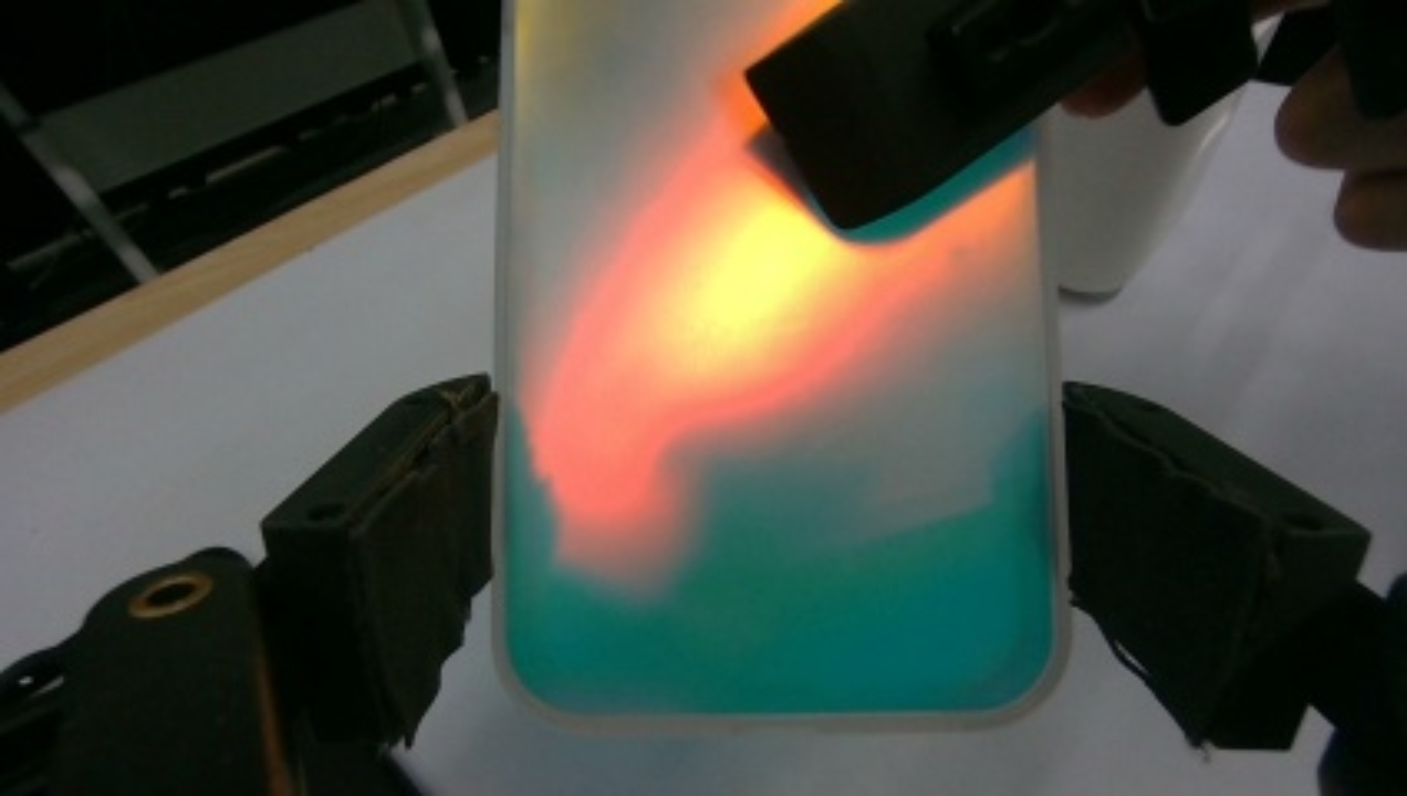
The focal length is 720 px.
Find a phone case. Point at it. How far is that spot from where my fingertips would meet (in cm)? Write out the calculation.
Where the fingertips would meet: pixel (764, 446), depth ≈ 11.4 cm
Phone case: pixel (781, 412), depth ≈ 9.3 cm
Forward = object depth - fingertip depth = 9.3 - 11.4 = -2.1 cm
Right of the fingertips ≈ 0.0 cm
Down from the fingertips ≈ -0.6 cm
Distance = √(forward² + right² + down²) = √((-2.1)² + 0.0² + (-0.6)²) = 2.2 cm
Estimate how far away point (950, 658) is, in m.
0.089
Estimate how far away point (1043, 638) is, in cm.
8.9
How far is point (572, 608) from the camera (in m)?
0.092
